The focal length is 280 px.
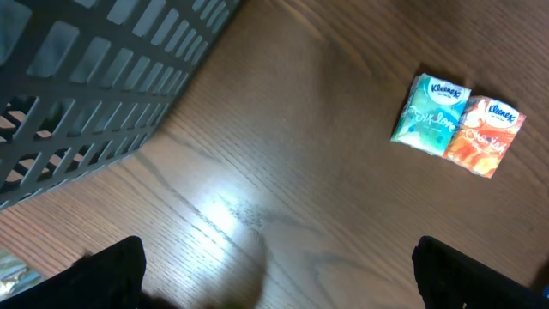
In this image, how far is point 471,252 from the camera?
0.32 meters

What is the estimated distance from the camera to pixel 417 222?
12.79 inches

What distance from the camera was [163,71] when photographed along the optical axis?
9.38 inches

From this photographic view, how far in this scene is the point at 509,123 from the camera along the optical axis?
27.9cm

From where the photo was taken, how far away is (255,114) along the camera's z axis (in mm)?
324

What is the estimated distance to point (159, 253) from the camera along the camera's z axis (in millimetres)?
348

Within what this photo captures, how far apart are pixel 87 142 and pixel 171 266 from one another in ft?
0.70

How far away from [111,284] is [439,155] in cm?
30.4

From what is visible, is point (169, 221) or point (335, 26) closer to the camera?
point (335, 26)

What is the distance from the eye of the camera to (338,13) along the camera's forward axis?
1.007ft

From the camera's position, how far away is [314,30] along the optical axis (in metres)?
0.31

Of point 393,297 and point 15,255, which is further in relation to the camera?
point 15,255

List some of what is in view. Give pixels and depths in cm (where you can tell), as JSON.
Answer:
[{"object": "teal tissue pack", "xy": [429, 113], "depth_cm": 28.3}, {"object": "grey mesh basket", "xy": [86, 86]}]

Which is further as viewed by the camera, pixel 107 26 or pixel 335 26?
pixel 335 26

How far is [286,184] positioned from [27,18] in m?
0.26

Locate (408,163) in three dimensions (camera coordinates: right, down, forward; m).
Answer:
(0.152, 0.009, 0.319)

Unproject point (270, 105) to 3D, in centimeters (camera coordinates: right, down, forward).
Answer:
(-0.7, -5.8, 32.1)

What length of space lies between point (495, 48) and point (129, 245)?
15.15 inches
